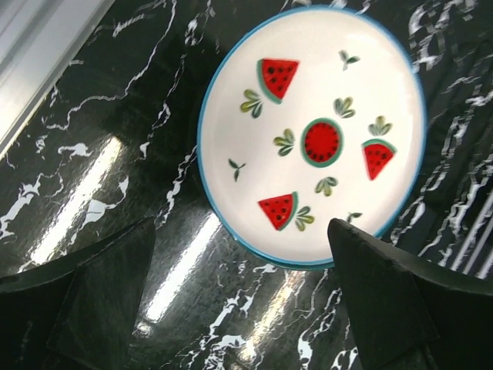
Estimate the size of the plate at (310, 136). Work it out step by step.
Physical size ~ 20.5 cm
Edges: (260, 256), (360, 15)
Size in pixels = sqrt((360 - 260)**2 + (256 - 15)**2) = 261 px
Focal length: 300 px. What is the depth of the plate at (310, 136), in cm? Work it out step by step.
Distance from the camera = focal length * physical size / size in pixels = 300 * 20.5 / 261 = 23.6 cm
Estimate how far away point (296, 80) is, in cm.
23.7
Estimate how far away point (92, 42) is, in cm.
21.9
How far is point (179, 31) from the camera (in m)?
0.235
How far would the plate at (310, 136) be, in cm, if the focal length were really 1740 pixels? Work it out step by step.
Distance from the camera = focal length * physical size / size in pixels = 1740 * 20.5 / 261 = 136.7 cm
